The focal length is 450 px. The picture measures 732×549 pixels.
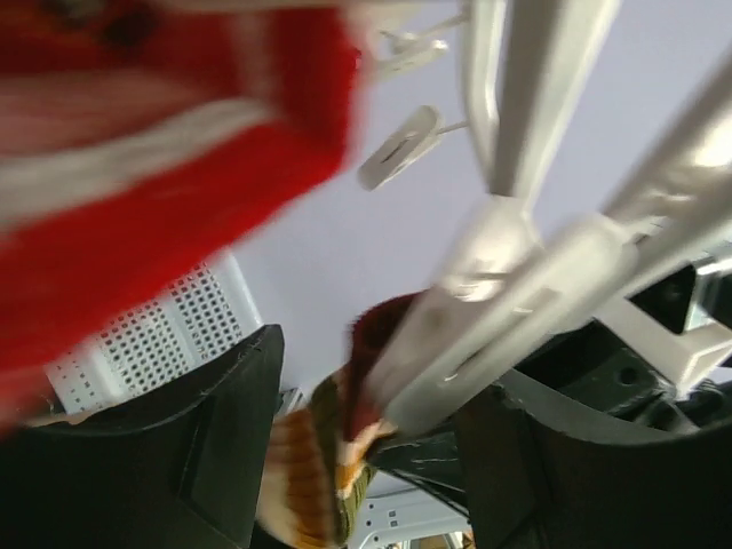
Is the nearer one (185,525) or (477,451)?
(185,525)

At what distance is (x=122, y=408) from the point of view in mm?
77

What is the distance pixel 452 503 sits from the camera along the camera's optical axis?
20.0 cm

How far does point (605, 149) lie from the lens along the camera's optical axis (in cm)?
65.1

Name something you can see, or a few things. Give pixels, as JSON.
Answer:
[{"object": "small white peg", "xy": [398, 146]}, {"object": "red sock", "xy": [149, 149]}]

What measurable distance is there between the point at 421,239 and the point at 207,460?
26.37 inches

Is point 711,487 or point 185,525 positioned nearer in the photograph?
point 711,487

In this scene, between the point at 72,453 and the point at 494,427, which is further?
the point at 494,427

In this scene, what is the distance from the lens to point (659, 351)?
7.95 inches

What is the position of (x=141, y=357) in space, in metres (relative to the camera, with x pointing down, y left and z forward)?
(0.094, 0.269, 0.527)

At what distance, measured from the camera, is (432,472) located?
0.189 m

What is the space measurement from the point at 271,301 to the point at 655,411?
0.694m

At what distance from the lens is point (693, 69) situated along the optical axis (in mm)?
604

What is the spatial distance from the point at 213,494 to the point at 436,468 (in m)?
0.123

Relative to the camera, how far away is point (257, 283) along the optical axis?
0.801m

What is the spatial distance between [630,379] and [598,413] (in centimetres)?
12.8

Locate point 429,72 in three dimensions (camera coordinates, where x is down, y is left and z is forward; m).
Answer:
(-0.301, -0.090, 0.649)

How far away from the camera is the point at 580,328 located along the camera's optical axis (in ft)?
0.720
